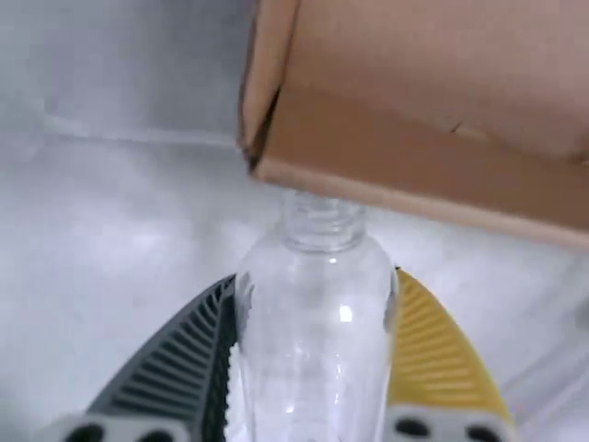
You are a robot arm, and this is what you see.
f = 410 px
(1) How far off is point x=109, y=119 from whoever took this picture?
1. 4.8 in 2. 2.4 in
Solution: 1. 4.8 in
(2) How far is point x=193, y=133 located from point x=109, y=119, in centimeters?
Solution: 2.5 cm
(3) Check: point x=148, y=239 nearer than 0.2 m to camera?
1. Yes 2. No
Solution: 1. Yes
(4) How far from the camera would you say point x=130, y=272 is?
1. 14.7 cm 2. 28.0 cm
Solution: 1. 14.7 cm
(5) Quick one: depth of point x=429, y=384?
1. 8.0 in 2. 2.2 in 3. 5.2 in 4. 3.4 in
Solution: 4. 3.4 in
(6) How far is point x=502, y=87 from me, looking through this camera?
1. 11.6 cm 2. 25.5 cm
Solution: 1. 11.6 cm
